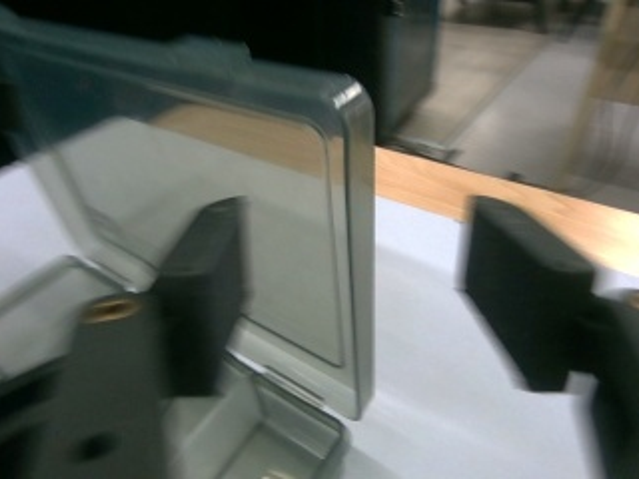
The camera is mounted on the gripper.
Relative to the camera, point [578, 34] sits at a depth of 2.70 m.
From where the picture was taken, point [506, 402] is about 0.21 m away.
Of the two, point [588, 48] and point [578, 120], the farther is point [588, 48].
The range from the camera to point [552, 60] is 2.42 m.
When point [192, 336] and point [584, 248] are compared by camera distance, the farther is point [584, 248].
